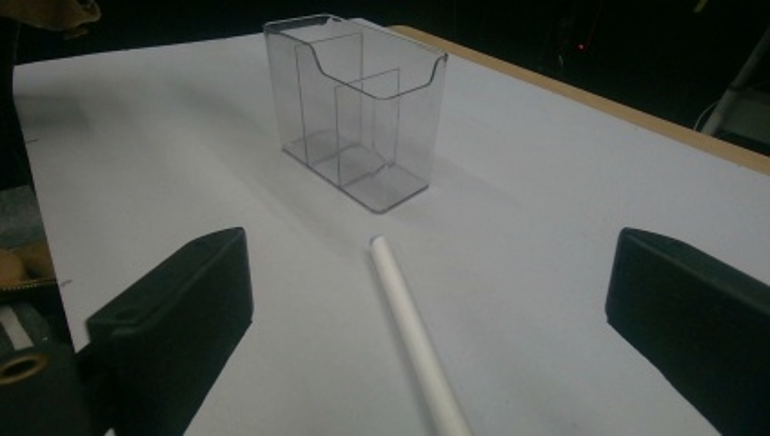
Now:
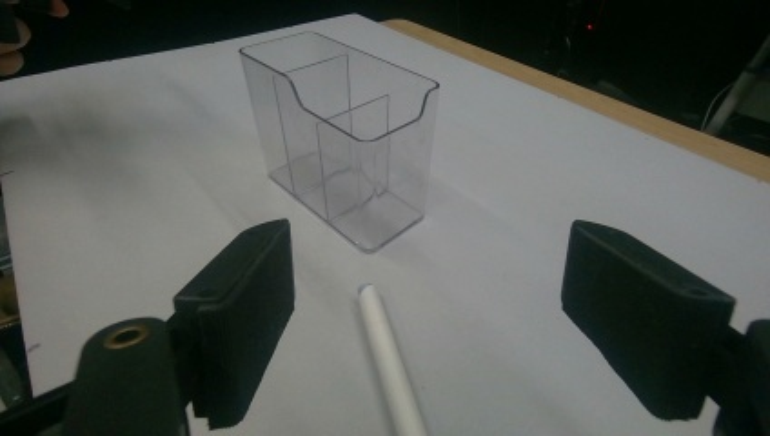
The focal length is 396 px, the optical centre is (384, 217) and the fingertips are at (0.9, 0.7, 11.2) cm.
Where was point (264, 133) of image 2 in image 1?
[282, 106]
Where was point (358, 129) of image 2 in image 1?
[373, 91]
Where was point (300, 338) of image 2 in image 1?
[316, 280]
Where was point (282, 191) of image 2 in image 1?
[296, 162]
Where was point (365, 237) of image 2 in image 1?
[375, 200]
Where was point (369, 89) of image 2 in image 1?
[380, 65]
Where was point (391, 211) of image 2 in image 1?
[398, 180]
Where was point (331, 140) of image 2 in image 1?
[348, 104]
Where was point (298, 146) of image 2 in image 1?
[315, 119]
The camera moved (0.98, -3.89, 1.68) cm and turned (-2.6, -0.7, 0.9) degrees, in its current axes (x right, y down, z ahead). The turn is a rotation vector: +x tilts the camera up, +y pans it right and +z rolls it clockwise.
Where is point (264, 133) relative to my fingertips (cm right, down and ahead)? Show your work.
Match in image 1: (282, 106)
Lens distortion: small
Without the rotation = (282, 106) rotated by (2.6, 0.7, -0.9) degrees = (284, 88)
Shift in y = 88 − 133 = -45 px
Pixels from centre = 88 − 217 = -129 px
Depth = (focal length × move down − pixels from centre × move ahead) / shift = (396 × (-3.89) − (-129) × 1.68) / (-45) = (-1540.44 − (-216.72)) / (-45) = -1323.72 / (-45) = 29.4 cm
Right of the camera = (x − centre x) × depth / focal length = (264 − 384) × 29.4 / 396 = -8.9 cm
Down from the camera = (y − centre y) × depth / focal length = (133 − 217) × 29.4 / 396 = -6.2 cm
From the fingertips = (right, down, depth) − fingertips = (-8.9, -6.2, 29.4) − (0.9, 0.7, 11.2) = (-9.8, -6.9, 18.2) cm
Would closing now pinch that exact spot? no
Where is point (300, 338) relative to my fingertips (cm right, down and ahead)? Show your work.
Match in image 1: (316, 280)
Lens distortion: small
Without the rotation = (316, 280) rotated by (2.6, 0.7, -0.9) degrees = (322, 263)
Shift in y = 263 − 338 = -75 px
Pixels from centre = 263 − 217 = 46 px
Depth = (focal length × move down − pixels from centre × move ahead) / shift = (396 × (-3.89) − 46 × 1.68) / (-75) = (-1540.44 − 77.28) / (-75) = -1617.72 / (-75) = 21.6 cm
Right of the camera = (x − centre x) × depth / focal length = (300 − 384) × 21.6 / 396 = -4.6 cm
Down from the camera = (y − centre y) × depth / focal length = (338 − 217) × 21.6 / 396 = 6.6 cm
From the fingertips = (right, down, depth) − fingertips = (-4.6, 6.6, 21.6) − (0.9, 0.7, 11.2) = (-5.5, 5.9, 10.4) cm
Would closing now pinch that exact spot? no
